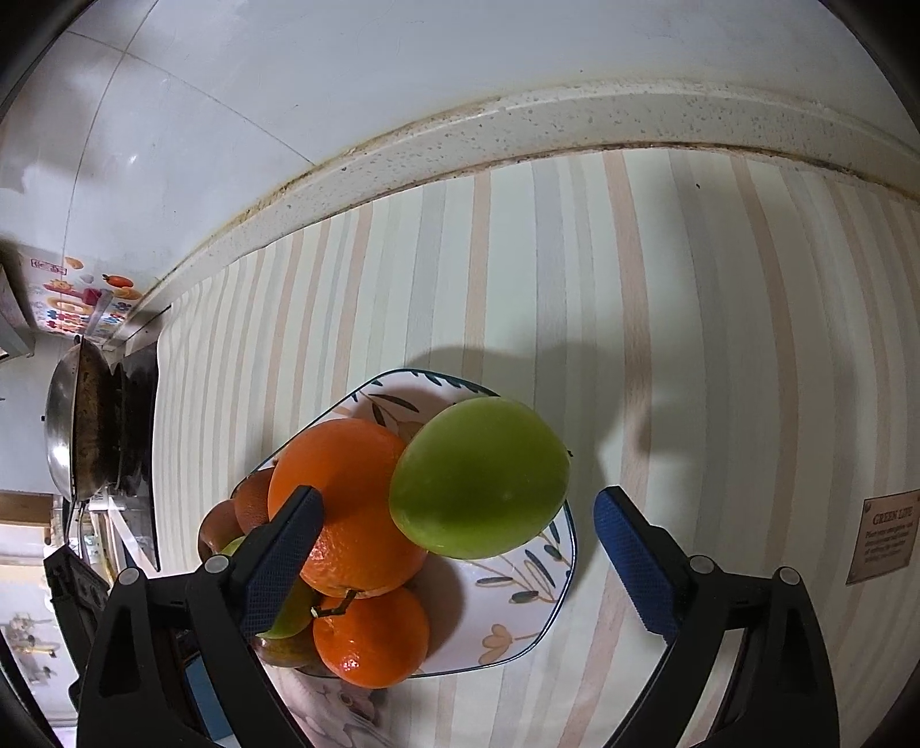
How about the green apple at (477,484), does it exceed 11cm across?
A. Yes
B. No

B. No

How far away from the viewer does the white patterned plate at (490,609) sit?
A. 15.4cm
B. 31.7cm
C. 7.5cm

A. 15.4cm

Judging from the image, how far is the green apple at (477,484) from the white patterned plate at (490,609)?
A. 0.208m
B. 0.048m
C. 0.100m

C. 0.100m

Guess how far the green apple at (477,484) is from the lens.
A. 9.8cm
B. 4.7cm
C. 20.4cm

A. 9.8cm

